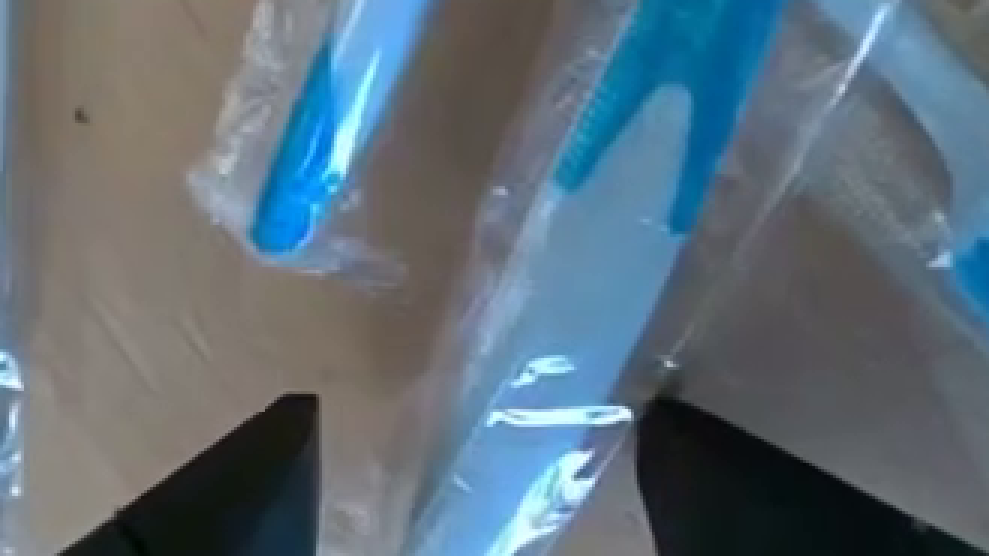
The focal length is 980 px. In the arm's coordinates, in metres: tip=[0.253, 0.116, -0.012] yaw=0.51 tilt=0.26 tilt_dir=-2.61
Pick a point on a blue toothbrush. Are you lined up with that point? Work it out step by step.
Blue toothbrush: at (605, 311)
Spot straight below the gripper: (498, 441)
Offset right in the image ≈ 0.011 m
Offset up in the image ≈ 0.020 m
Image right, in the arm's axes = (cos(yaw), sin(yaw)) = (cos(0.51), sin(0.51)) = (0.873, 0.488)
Image up, in the arm's axes = (-sin(yaw), cos(yaw)) = (-0.488, 0.873)
Move = offset right · image right + offset up · image up = 0.011 · (0.873, 0.488) + 0.020 · (-0.488, 0.873) = (0.000, 0.023) m
Goal = tip + move = (0.253, 0.116) + (0.000, 0.023) = (0.253, 0.139) m
Length of the move = √(0.000² + 0.023²) = 0.023 m
Lined up (within 0.02 m)? 0.023 ≥ 0.02, so no
